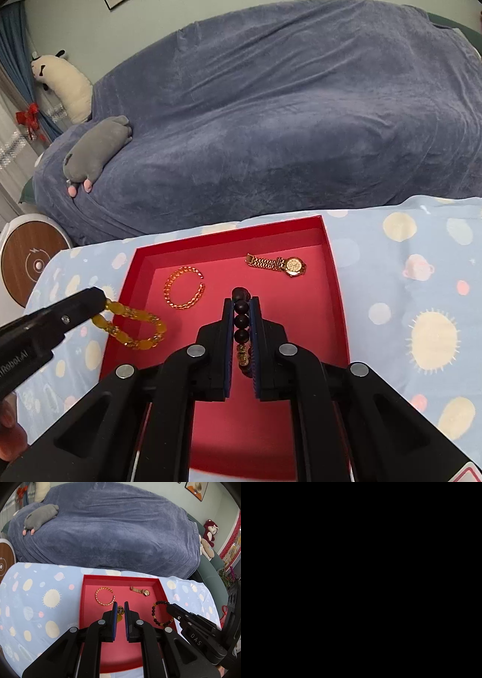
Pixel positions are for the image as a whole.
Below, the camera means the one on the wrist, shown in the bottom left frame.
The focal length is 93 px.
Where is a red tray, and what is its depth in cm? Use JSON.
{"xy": [120, 578], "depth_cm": 26.6}
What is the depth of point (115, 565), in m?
0.797
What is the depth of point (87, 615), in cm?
21.6
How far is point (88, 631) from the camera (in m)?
0.060
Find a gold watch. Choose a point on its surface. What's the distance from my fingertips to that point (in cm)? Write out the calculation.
Where the fingertips would meet: at (120, 604), depth ~ 13.1 cm
Gold watch: at (141, 591), depth ~ 30.0 cm
Forward = object depth - fingertip depth = 30.0 - 13.1 = 16.9 cm
Right of the fingertips ~ 6.7 cm
Down from the fingertips ~ 0.2 cm
Total distance = sqrt(forward**2 + right**2 + down**2) = sqrt(16.9**2 + 6.7**2 + 0.2**2) = 18.2 cm
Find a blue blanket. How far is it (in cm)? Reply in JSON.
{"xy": [113, 532], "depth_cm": 63.1}
